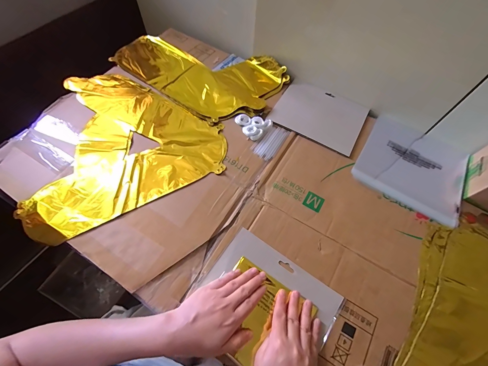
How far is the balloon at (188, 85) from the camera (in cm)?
60.3
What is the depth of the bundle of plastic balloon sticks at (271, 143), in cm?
50.6
